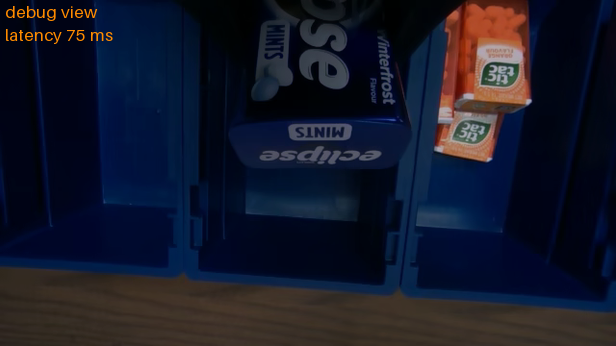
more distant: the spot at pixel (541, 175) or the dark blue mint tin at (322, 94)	the spot at pixel (541, 175)
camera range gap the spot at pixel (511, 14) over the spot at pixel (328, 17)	104 mm
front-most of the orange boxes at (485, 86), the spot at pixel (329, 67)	the spot at pixel (329, 67)
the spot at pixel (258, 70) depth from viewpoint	63 mm
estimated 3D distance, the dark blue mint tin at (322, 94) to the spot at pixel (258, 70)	14 mm
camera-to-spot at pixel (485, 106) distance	176 mm
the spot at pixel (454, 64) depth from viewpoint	169 mm
